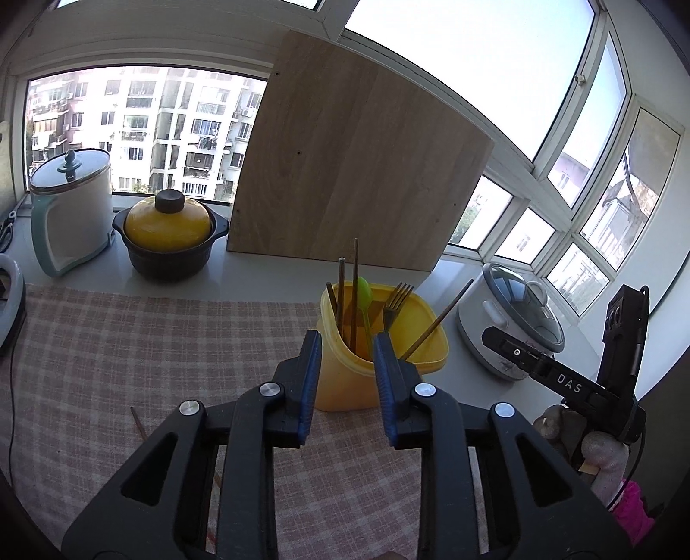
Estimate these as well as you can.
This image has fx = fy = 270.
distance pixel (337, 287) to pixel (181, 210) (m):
0.266
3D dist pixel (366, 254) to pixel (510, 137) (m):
0.656
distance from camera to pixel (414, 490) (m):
0.249
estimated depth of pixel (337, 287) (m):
0.286
